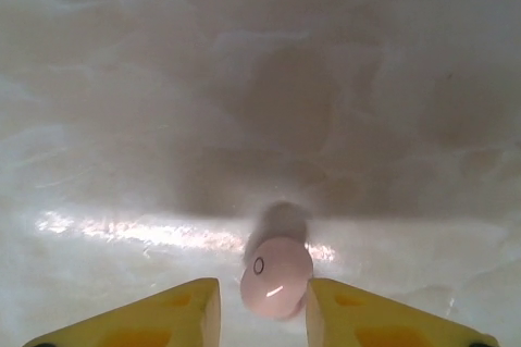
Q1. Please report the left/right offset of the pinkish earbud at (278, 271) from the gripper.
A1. Right: 0.4 centimeters.

